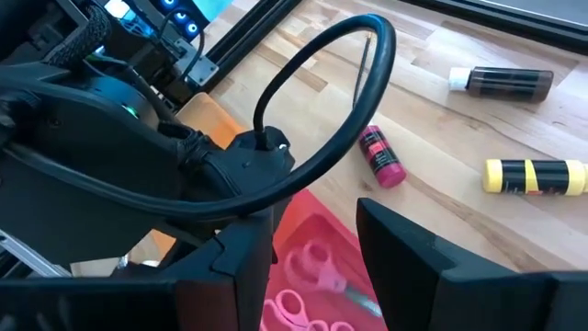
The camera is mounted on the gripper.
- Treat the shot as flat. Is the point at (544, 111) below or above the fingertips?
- Above.
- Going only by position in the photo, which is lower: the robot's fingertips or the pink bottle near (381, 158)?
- The robot's fingertips.
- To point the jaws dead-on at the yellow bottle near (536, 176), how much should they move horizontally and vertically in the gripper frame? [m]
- Right: 0.218 meters, then down: 0.054 meters.
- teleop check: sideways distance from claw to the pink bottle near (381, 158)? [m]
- Right: 0.092 meters.
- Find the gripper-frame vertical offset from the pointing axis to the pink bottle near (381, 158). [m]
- Down: 0.061 meters.
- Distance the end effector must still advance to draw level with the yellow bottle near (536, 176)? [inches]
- 6.4 inches.
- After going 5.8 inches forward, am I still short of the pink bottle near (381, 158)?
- Yes.
